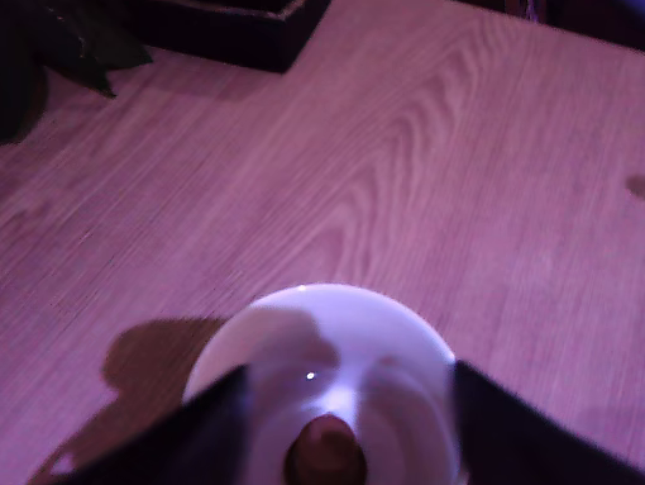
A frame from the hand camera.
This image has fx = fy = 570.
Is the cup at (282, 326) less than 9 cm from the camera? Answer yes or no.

No.

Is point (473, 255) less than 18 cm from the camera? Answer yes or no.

No.

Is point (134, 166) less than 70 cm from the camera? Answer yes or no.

Yes.

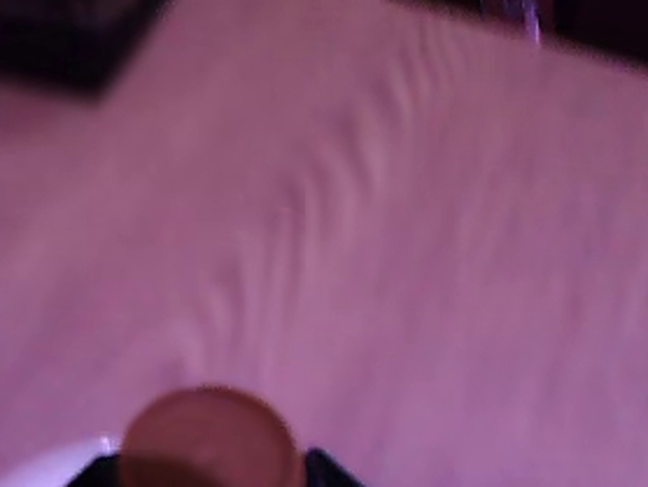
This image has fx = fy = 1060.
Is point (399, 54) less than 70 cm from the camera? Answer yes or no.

Yes.

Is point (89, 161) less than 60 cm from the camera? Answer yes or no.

Yes.

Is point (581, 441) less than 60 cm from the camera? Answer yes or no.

Yes.

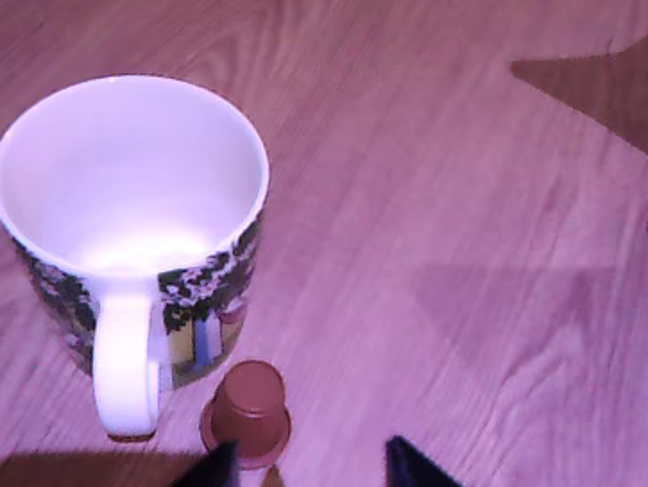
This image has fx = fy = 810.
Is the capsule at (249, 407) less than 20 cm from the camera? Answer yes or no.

No.

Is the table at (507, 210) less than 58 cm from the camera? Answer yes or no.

Yes.

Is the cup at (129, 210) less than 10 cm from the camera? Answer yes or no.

No.

